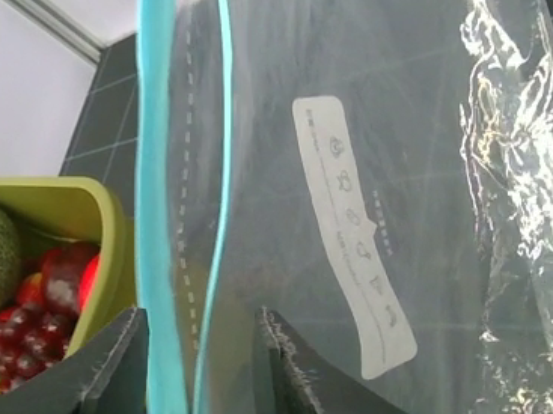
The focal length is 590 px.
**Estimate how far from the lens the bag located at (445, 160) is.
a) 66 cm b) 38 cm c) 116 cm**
b

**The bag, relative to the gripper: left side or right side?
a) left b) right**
b

